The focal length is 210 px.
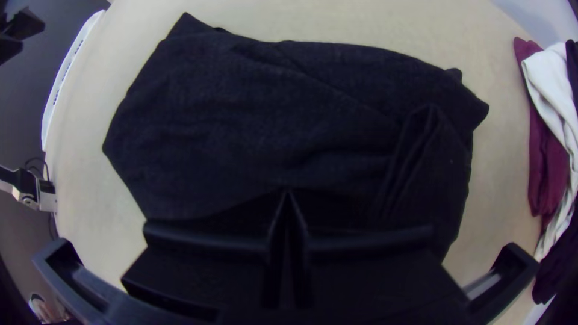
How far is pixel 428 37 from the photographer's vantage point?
0.478 feet

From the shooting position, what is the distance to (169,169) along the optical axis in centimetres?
13.6

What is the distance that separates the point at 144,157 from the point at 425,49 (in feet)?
0.858

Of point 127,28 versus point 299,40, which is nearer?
point 299,40

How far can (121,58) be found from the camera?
0.239 metres

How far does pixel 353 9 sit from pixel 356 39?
41 mm

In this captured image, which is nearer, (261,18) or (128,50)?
(261,18)

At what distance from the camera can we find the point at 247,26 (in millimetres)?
186

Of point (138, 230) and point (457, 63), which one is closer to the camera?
point (457, 63)

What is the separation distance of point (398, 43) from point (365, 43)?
32mm

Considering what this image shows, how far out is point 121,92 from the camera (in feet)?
0.698

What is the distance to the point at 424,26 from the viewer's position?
149mm

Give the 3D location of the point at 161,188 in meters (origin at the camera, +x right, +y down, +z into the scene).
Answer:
(-0.099, 0.039, 0.134)

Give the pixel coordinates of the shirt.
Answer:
(253, 114)

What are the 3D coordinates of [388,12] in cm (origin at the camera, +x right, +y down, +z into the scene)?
(9.7, -12.4, 16.0)

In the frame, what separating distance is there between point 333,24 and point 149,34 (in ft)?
0.880

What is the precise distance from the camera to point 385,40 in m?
0.153

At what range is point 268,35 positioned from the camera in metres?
0.177
